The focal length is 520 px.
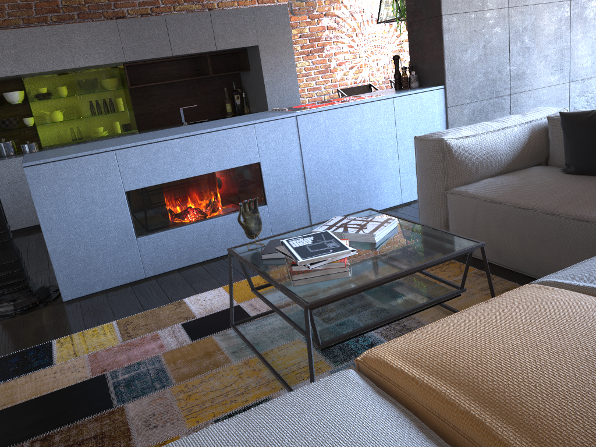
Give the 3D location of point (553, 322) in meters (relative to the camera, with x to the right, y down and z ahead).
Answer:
(0.65, 0.24, 1.32)

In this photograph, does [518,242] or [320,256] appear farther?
[518,242]

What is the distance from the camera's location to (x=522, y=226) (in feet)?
8.02

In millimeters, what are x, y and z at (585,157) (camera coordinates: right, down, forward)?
(1459, -352, 2616)

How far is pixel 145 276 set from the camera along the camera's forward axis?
3.22m

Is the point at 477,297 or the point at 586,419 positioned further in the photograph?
the point at 477,297

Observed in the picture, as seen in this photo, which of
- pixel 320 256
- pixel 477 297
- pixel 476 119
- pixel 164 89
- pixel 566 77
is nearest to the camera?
pixel 320 256

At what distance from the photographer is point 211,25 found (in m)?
5.33

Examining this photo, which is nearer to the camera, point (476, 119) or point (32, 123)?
point (476, 119)

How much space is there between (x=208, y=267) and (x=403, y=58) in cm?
520

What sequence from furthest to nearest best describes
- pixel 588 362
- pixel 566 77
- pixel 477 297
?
pixel 566 77 > pixel 477 297 > pixel 588 362

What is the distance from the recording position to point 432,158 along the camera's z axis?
9.50ft

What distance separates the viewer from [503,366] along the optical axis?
3.87 feet

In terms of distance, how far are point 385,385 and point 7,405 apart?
160 cm

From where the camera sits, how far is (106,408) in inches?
76.5

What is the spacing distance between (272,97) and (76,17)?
2190 millimetres

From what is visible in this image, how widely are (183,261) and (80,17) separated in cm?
356

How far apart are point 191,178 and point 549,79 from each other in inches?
126

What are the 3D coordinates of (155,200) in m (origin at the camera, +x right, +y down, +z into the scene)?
(-0.88, -0.16, 3.17)

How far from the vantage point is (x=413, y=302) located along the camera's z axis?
6.58 feet

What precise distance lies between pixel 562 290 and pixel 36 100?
200 inches

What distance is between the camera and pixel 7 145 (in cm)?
502

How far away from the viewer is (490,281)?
1952mm
